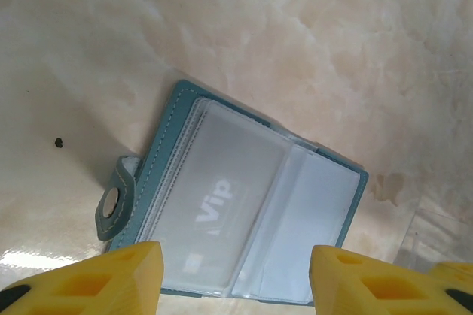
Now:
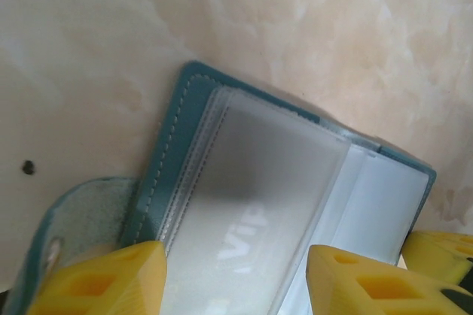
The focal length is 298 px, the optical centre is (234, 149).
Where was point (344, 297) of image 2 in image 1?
on the gripper
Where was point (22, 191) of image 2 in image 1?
[54, 159]
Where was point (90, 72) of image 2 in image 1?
[102, 79]
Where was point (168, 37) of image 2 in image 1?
[154, 56]
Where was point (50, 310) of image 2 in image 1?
on the gripper
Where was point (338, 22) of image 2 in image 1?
[275, 46]
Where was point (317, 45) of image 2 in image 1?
[260, 61]
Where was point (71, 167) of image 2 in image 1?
[87, 143]
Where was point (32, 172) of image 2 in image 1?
[61, 146]
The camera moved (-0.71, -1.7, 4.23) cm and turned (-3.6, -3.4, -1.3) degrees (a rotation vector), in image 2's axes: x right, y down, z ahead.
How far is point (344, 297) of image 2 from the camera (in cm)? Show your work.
Match in image 1: it moves with the camera, so can't triangulate
Depth ≈ 6.5 cm
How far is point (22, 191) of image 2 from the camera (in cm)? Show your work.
Match in image 1: (54, 159)
Lens distortion: small
Without the rotation = (54, 159) rotated by (3.6, 3.4, 1.3) degrees = (77, 136)
Parallax in x = 77 - 22 = 55 px
Pixels from centre = 77 - 234 = -157 px
Depth = (focal length * move right - pixels from centre * move ahead) / parallax = (298 * (-0.71) - (-157) * 4.23) / 55 = (-211.58 - (-664.11)) / 55 = 452.53 / 55 = 8.2 cm
